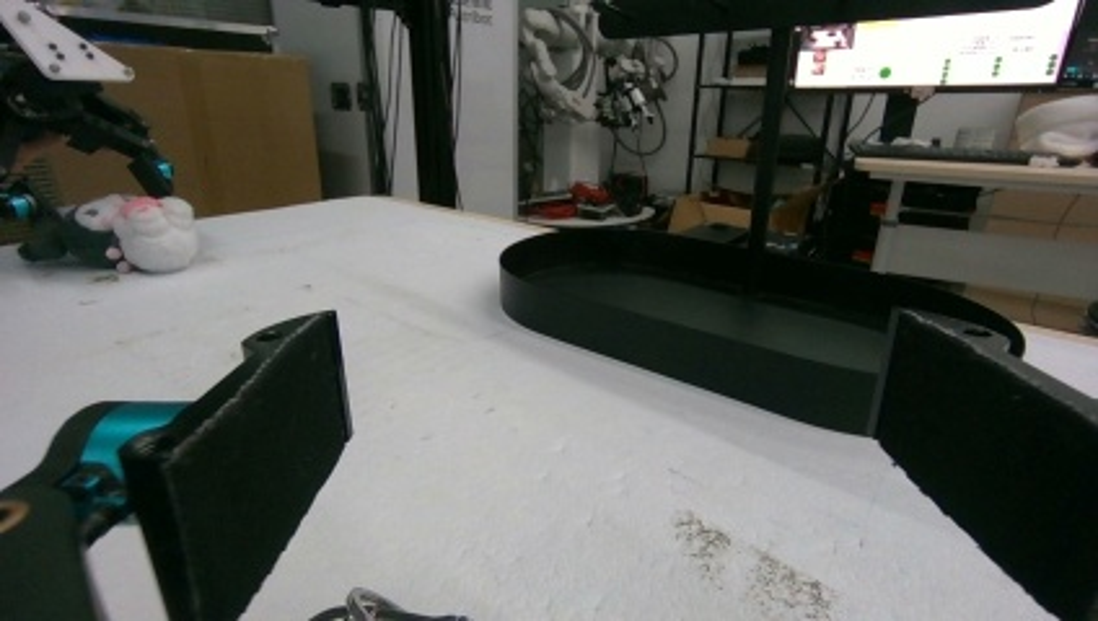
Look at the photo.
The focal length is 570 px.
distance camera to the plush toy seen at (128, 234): 41.2 centimeters
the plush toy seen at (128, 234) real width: 5.5 centimeters
